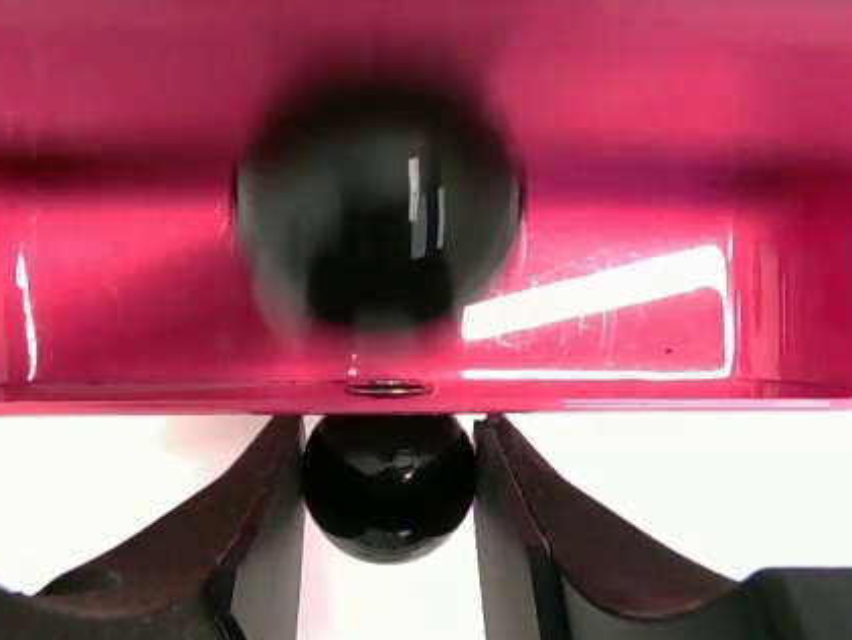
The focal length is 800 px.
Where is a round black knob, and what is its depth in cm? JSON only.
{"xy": [389, 478], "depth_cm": 12.0}
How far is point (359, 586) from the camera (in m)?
0.226
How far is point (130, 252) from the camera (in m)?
0.145
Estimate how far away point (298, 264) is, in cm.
8.9
